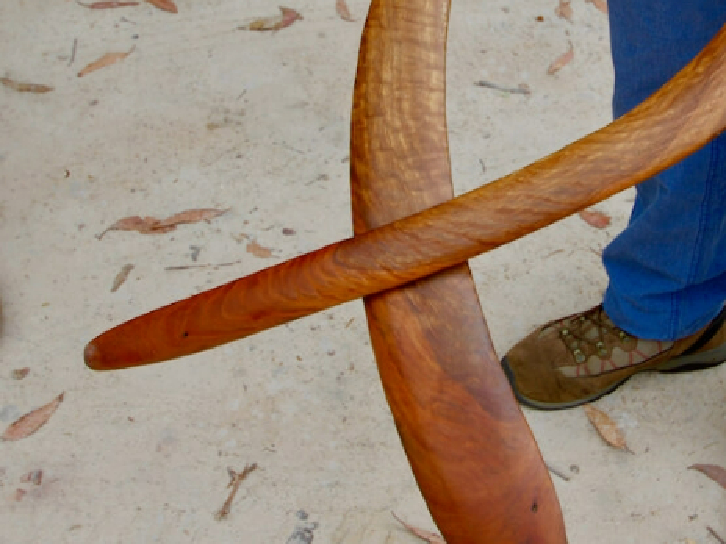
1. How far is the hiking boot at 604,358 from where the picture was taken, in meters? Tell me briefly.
Along the camera's viewing axis, the hiking boot at 604,358 is 1.89 meters out.
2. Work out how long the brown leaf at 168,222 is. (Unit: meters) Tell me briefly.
The longest measurement of the brown leaf at 168,222 is around 0.16 meters.
